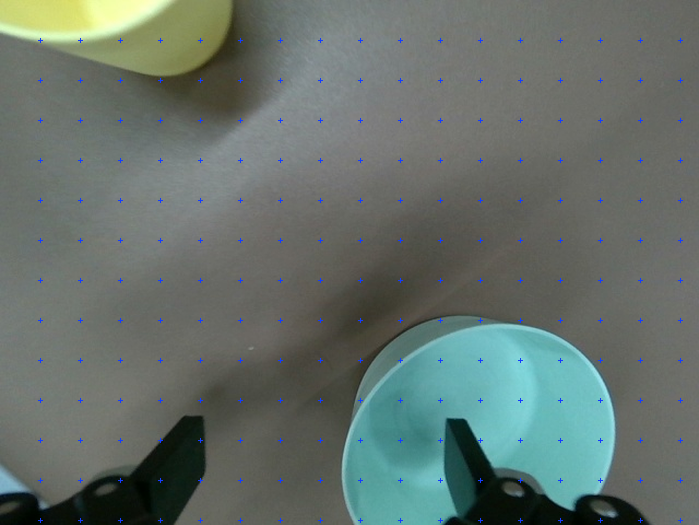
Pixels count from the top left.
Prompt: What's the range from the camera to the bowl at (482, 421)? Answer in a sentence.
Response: The camera is 0.215 m from the bowl at (482, 421).

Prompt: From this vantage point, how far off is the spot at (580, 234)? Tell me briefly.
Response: About 0.200 m from the camera.

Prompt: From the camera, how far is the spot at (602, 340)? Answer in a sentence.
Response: It's 0.215 m away.

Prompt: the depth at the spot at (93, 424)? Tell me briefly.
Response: Looks like 0.191 m.

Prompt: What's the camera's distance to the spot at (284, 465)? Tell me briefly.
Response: 0.209 m from the camera.

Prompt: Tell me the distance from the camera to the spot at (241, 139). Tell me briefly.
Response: About 0.171 m.

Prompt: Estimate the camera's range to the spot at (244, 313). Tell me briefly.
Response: Somewhere near 0.188 m.

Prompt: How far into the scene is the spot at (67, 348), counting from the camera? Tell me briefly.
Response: Looks like 0.181 m.

